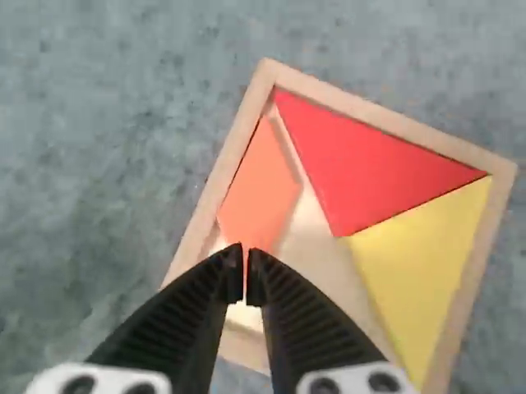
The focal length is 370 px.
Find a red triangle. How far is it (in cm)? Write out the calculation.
Position in the image: (370, 176)
Edge pixels: (338, 236), (381, 131)
Size in the image = sqrt((381 - 338)^2 + (236 - 131)^2) = 113 px
Physical size ≈ 5.0 cm
Distance from the camera = focal length * physical size / size in the image = 370 * 5.0 / 113 = 16.4 cm
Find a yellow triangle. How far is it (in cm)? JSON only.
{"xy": [409, 258], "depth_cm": 15.9}
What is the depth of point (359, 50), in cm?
17.5
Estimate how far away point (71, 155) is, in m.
0.166
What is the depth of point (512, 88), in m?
0.176
